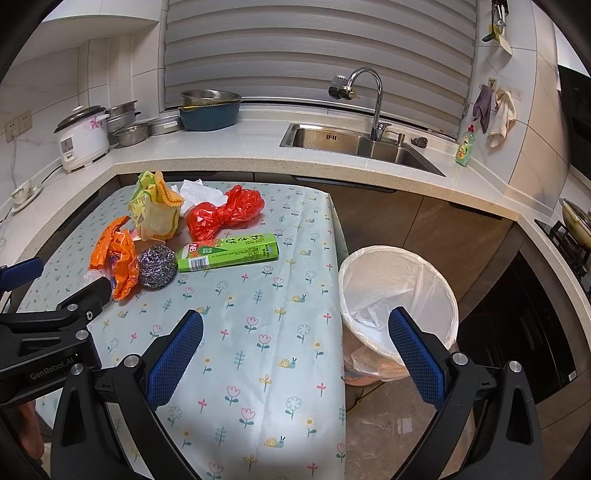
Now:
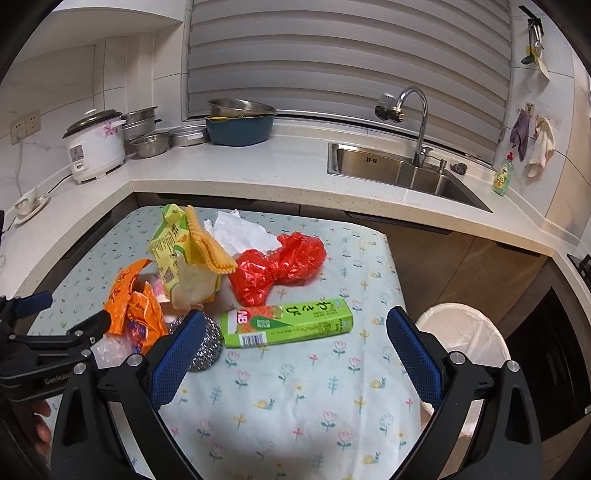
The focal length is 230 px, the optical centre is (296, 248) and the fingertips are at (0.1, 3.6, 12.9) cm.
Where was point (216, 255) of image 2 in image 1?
[171, 194]
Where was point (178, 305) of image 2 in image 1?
[145, 238]
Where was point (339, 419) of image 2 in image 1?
[260, 324]
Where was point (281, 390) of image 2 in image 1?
[216, 299]
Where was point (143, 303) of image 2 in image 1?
[120, 238]
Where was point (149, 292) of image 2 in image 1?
[126, 231]
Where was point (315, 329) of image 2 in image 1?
[246, 253]
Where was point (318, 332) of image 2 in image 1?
[249, 256]
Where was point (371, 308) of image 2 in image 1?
[301, 244]
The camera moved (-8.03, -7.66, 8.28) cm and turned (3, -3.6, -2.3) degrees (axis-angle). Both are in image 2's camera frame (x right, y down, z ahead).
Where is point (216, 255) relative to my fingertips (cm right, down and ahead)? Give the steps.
In image 1: (171, 194)
Lens distortion: too large to triangulate
Depth by eye ~ 22.1 cm
Right of the camera ~ -8.0 cm
Down from the camera ~ 0.7 cm
Offset = (right, down, depth) - fingertips = (-8.0, 0.7, 22.1) - (0.1, 3.6, 12.9) = (-8.1, -2.9, 9.2) cm
Would closing now pinch that exact spot? no
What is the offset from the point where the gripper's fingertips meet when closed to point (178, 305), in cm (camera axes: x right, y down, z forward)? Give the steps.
In image 1: (145, 238)
Lens distortion: too large to triangulate
Depth by eye ~ 23.5 cm
Right of the camera ~ -13.8 cm
Down from the camera ~ 6.7 cm
Offset = (right, down, depth) - fingertips = (-13.8, 6.7, 23.5) - (0.1, 3.6, 12.9) = (-13.9, 3.1, 10.6) cm
Would closing now pinch that exact spot? no
